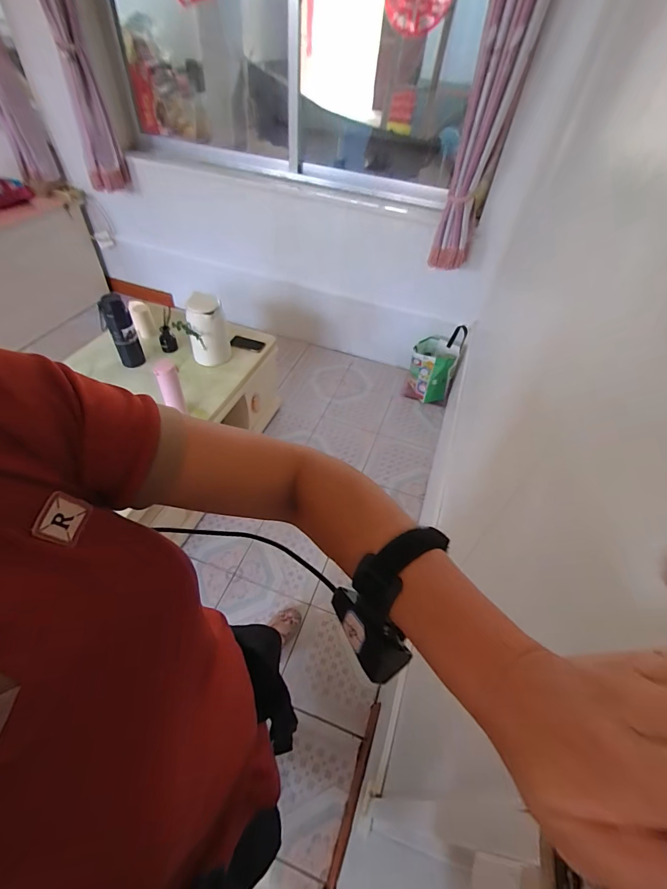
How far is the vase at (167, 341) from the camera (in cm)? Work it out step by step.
Edge pixels: (163, 325), (171, 353)
Physical size ≈ 12.5 cm
Apparent size = √((171 − 163)² + (353 − 325)²) = 29 px
Focal length ≈ 390 px
Distance = focal length × physical size ÷ apparent size = 390 × 12.5 ÷ 29 = 168.1 cm
